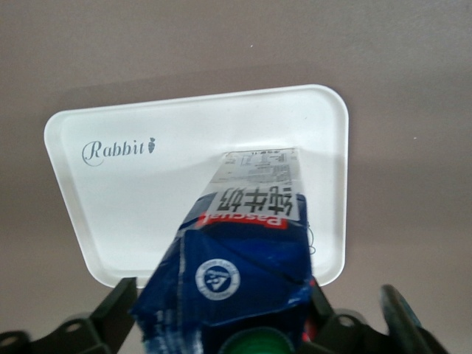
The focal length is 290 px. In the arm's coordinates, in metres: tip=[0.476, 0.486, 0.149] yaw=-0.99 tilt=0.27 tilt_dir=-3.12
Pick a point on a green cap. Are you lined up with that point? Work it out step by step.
Green cap: pixel (259, 339)
Spot straight below the gripper: (245, 188)
Gap right in the image ≈ 0.026 m
Gap up in the image ≈ 0.029 m (measured parallel to the ground, though from here the point appears below the landing spot)
Image right, in the arm's axes = (cos(yaw), sin(yaw)) = (cos(-0.99), sin(-0.99)) = (0.549, -0.836)
Image up, in the arm's axes = (-sin(yaw), cos(yaw)) = (0.836, 0.549)
Move = gap right × image right + gap up × image up = 0.026 × (0.549, -0.836) + 0.029 × (0.836, 0.549) = (0.039, -0.006) m
Target = tip + move = (0.476, 0.486) + (0.039, -0.006) = (0.515, 0.480) m
Distance to move = √(0.039² + (-0.006)²) = 0.039 m
Lined up (within 0.02 m)? 0.039 ≥ 0.02, so no
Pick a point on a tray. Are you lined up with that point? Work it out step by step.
Tray: pixel (133, 165)
Spot straight below the gripper: (245, 188)
Gap right in the image ≈ -0.119 m
Gap up in the image ≈ 0.023 m
Image right, in the arm's axes = (cos(yaw), sin(yaw)) = (cos(-0.99), sin(-0.99)) = (0.549, -0.836)
Image up, in the arm's axes = (-sin(yaw), cos(yaw)) = (0.836, 0.549)
Move = gap right × image right + gap up × image up = -0.119 × (0.549, -0.836) + 0.023 × (0.836, 0.549) = (-0.046, 0.112) m
Target = tip + move = (0.476, 0.486) + (-0.046, 0.112) = (0.430, 0.598) m
Distance to move = √((-0.046)² + 0.112²) = 0.121 m
Lined up (within 0.02 m)? 0.121 ≥ 0.02, so no
